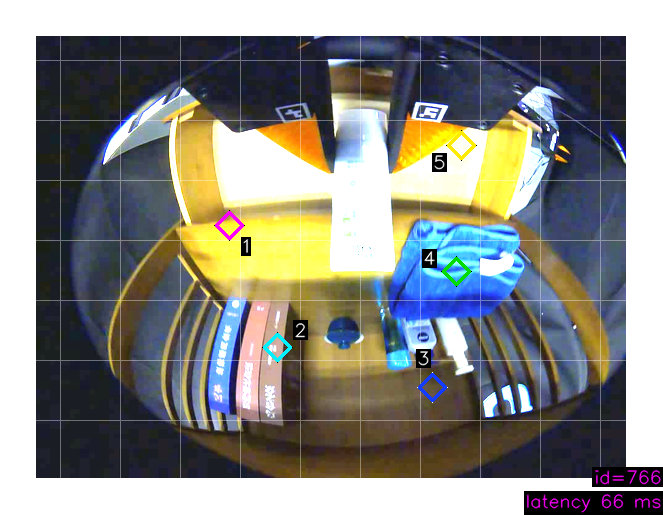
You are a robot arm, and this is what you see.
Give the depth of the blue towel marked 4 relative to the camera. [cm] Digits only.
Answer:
21.0
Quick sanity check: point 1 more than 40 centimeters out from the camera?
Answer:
No.
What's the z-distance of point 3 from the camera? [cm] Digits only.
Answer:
31.4
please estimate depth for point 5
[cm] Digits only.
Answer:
24.0
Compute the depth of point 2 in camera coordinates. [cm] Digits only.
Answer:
28.1
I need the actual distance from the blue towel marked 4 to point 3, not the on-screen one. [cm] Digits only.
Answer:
34.4
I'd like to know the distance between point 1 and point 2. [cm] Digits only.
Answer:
21.9
